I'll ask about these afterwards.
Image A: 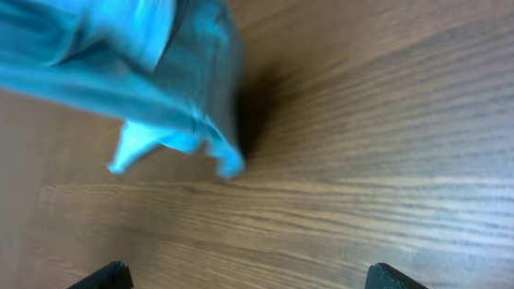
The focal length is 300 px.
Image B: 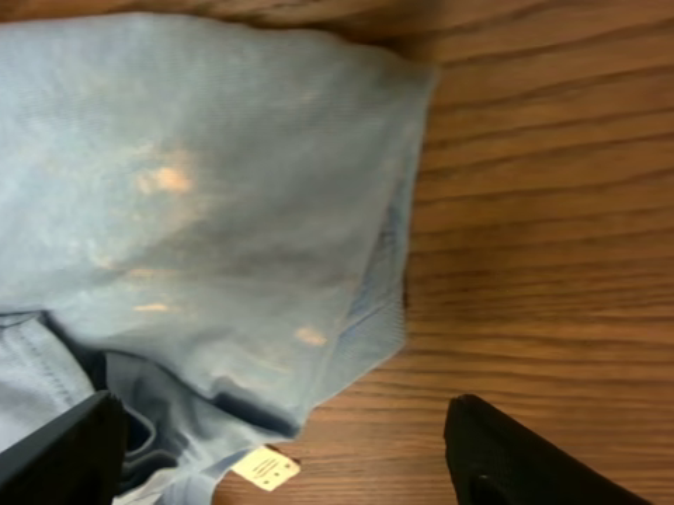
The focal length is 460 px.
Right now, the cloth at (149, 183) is 8cm from the gripper tips.
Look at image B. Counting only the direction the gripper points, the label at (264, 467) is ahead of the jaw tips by 8cm.
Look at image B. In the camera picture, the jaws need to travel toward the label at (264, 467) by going down.
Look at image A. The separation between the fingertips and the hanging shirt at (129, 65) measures 18cm.
